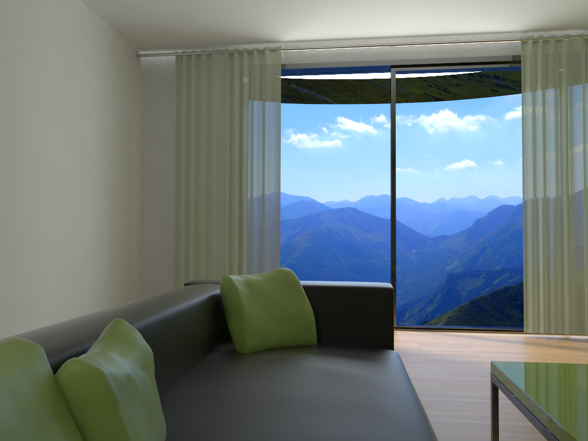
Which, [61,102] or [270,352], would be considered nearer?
[270,352]

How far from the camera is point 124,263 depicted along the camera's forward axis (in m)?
4.61

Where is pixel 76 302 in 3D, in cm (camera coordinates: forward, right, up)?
(382, -163, -61)

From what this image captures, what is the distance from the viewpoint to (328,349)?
7.12 ft

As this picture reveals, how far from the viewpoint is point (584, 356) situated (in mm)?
3631

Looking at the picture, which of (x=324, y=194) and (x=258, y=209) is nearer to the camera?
(x=258, y=209)

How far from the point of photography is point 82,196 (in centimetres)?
390

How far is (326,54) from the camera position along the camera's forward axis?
4.78 meters

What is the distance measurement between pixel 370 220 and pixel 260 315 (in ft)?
29.1

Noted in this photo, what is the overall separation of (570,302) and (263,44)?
11.6 feet

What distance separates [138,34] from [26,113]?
5.36ft

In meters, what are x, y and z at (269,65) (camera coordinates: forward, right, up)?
(4.70, -0.23, 1.43)

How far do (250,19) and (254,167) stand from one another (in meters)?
1.27

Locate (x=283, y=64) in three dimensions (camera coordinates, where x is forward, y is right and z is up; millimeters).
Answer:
(4816, -100, 1480)

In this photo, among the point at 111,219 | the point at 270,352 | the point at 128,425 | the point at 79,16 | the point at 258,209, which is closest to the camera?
the point at 128,425

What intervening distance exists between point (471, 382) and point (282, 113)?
8.60 metres

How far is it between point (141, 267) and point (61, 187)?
1.50m

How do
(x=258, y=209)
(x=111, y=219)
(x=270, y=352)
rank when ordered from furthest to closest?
1. (x=258, y=209)
2. (x=111, y=219)
3. (x=270, y=352)

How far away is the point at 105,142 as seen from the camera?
4.26 m

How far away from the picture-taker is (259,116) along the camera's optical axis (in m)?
4.72

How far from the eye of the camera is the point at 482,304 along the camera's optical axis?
10.3m

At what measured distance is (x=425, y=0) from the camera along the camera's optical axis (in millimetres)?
3852

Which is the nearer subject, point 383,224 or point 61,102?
point 61,102
